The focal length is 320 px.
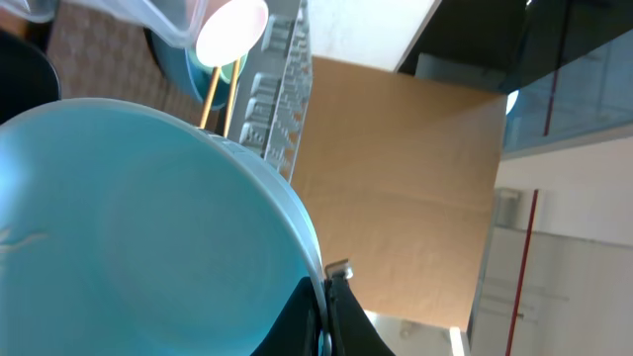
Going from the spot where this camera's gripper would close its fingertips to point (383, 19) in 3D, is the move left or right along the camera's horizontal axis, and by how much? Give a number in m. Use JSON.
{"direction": "right", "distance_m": 0.173}

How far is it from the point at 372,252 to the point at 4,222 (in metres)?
1.056

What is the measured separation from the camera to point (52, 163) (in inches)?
4.38

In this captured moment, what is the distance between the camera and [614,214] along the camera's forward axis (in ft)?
8.377

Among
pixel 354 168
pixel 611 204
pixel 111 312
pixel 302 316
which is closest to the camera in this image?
pixel 302 316

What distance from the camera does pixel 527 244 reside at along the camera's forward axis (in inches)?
129.76

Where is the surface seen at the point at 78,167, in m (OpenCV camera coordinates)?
(-0.088, -0.004, 0.117)

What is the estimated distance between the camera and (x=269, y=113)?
50.3 centimetres

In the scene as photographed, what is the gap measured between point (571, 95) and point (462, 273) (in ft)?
6.628

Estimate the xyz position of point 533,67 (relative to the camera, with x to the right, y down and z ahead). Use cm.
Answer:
(78.1, -40.3, 115.6)

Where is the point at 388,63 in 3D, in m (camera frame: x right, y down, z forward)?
(0.240, -0.398, 1.111)

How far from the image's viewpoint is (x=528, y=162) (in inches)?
106.18

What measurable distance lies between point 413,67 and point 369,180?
1.413 ft

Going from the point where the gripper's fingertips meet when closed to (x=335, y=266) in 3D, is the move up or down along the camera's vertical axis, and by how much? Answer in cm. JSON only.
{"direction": "down", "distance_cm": 11.0}

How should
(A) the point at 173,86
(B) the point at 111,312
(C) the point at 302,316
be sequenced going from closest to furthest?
(C) the point at 302,316
(B) the point at 111,312
(A) the point at 173,86

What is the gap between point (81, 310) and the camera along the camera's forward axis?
12.8 cm

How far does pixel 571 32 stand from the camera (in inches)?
49.45

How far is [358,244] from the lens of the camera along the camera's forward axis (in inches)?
43.14

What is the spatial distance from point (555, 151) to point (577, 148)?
136 mm

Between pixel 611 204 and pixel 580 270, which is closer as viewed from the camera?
pixel 611 204

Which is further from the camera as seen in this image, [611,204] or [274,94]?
[611,204]

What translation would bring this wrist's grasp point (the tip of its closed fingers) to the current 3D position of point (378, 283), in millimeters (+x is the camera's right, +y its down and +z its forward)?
(204, 324, 1001)

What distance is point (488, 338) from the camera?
3.305 metres

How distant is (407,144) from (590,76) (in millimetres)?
1974

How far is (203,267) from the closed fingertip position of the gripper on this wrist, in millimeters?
62

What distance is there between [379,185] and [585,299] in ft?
10.037

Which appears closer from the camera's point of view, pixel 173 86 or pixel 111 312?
pixel 111 312
